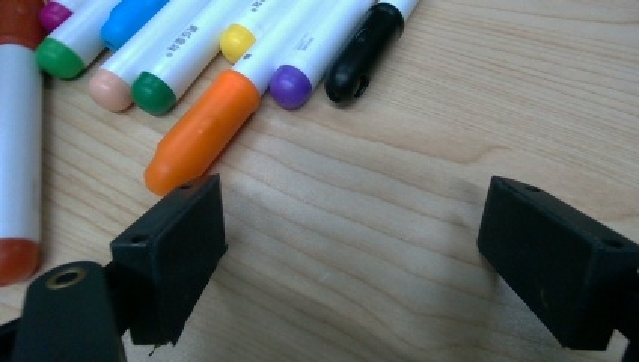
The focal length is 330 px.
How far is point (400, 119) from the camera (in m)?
0.12
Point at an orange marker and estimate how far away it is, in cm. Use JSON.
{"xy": [196, 139], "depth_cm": 10.5}
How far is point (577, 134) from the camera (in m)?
0.12
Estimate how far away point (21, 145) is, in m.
0.11
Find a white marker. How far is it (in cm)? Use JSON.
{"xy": [299, 76], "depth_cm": 11.9}
